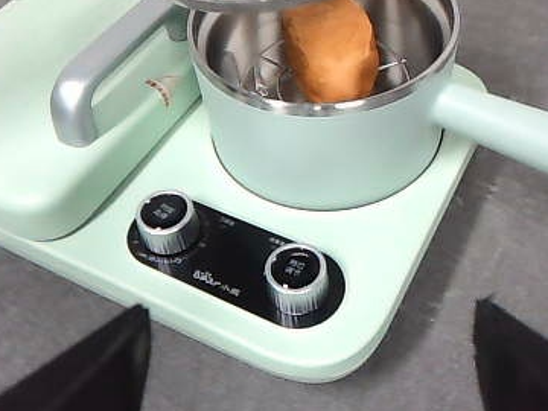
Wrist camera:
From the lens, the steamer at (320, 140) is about 36.1 centimetres away.
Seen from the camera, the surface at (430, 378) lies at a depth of 39.7 centimetres.
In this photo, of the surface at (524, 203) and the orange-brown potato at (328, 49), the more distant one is the surface at (524, 203).
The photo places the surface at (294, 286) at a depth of 36.0 centimetres.
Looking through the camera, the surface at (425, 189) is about 41.2 centimetres away.
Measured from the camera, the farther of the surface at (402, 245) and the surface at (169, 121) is the surface at (169, 121).
